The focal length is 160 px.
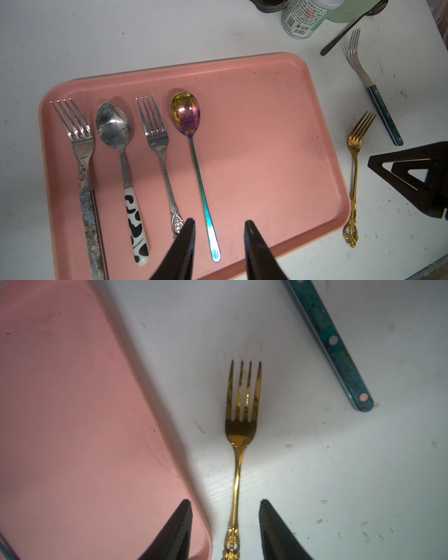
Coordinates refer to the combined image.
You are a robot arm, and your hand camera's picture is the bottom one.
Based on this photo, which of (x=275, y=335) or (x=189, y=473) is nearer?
(x=275, y=335)

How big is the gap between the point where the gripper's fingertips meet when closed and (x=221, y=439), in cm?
5.5

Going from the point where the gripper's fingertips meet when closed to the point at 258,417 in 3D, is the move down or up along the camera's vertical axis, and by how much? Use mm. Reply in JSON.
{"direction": "up", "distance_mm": 52}

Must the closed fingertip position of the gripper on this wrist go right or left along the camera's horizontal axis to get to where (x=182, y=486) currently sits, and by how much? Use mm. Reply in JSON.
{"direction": "left", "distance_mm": 39}

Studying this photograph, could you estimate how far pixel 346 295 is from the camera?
0.115m

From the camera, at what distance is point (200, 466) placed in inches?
5.60

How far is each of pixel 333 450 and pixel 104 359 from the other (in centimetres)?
20.5

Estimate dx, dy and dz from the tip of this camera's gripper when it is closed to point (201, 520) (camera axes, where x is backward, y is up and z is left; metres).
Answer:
(-0.050, -0.037, 0.022)

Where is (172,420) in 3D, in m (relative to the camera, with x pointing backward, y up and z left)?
(-0.137, -0.002, 0.046)

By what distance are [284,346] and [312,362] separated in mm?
24

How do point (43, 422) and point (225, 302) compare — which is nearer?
point (225, 302)

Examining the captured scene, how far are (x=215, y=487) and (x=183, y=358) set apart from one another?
0.358 feet

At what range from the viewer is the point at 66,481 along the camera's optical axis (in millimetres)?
150

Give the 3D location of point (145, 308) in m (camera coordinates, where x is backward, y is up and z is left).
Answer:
(-0.125, 0.082, 0.063)

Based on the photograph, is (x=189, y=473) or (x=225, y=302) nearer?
(x=225, y=302)

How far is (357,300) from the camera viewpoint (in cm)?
11.5

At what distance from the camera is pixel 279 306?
119 millimetres

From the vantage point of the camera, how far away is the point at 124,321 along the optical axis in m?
0.127

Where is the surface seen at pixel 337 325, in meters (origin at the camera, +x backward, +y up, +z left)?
(-0.119, 0.066, -0.085)

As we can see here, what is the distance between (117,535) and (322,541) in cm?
19.8

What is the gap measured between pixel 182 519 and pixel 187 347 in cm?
11.3

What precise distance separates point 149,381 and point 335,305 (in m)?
0.155

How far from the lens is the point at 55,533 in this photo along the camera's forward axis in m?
0.160

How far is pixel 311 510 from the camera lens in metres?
0.143

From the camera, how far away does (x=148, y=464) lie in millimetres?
142
